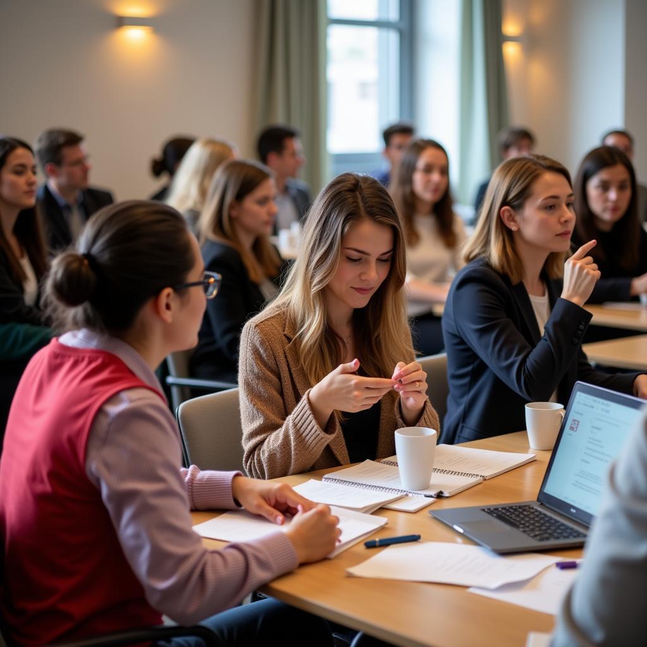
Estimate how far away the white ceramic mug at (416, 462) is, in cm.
167.4
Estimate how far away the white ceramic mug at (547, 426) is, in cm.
195.8
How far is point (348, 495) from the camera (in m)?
1.665
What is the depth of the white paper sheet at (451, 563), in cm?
135.5
